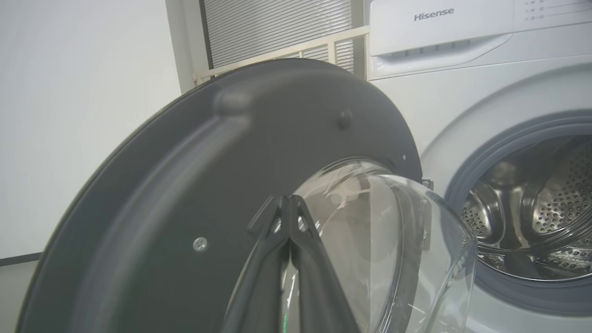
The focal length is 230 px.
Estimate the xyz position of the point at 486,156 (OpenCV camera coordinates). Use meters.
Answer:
(0.295, -0.006, 0.344)

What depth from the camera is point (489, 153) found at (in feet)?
1.121

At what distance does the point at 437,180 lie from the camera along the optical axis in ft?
1.235

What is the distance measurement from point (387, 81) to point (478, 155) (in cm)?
18.2

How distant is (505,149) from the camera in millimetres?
332

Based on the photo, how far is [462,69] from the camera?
12.64 inches

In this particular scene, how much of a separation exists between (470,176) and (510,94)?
0.428ft

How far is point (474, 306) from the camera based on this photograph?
402 millimetres

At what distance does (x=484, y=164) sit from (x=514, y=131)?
2.42 inches

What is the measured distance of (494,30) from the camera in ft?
0.968

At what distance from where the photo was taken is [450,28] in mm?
317

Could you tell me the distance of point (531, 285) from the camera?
36.0 cm

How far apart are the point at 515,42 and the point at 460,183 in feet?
0.689

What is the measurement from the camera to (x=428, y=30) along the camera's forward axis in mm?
329

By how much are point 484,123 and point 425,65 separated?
0.397 feet

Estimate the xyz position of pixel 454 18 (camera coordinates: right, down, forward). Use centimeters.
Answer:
(22.7, -20.1, 31.3)

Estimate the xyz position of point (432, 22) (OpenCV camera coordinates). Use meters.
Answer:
(0.201, -0.201, 0.326)
